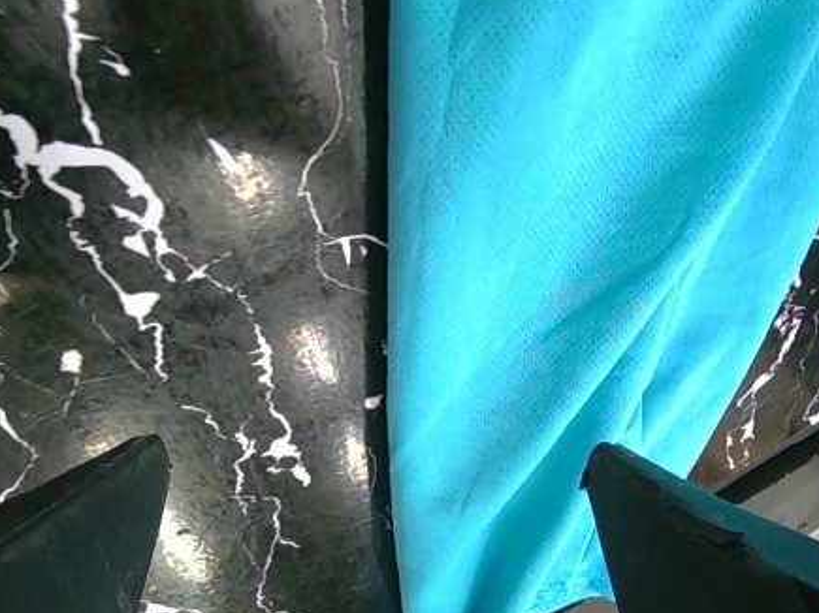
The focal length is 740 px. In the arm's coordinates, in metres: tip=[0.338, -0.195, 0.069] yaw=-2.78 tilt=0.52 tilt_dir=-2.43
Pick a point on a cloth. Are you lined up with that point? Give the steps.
Cloth: pixel (639, 87)
Going straight down, the gripper lands at: (276, 308)
Error right in the image ≈ 0.088 m
Error up in the image ≈ 0.050 m
Image right, in the arm's axes = (cos(yaw), sin(yaw)) = (cos(-2.78), sin(-2.78)) = (-0.935, -0.354)
Image up, in the arm's axes = (-sin(yaw), cos(yaw)) = (0.354, -0.935)
Move = error right · image right + error up · image up = 0.088 · (-0.935, -0.354) + 0.050 · (0.354, -0.935) = (-0.065, -0.078) m
Target = tip + move = (0.338, -0.195) + (-0.065, -0.078) = (0.273, -0.273) m
Distance to move = √((-0.065)² + (-0.078)²) = 0.102 m
Lined up (within 0.02 m)? 0.102 ≥ 0.02, so no
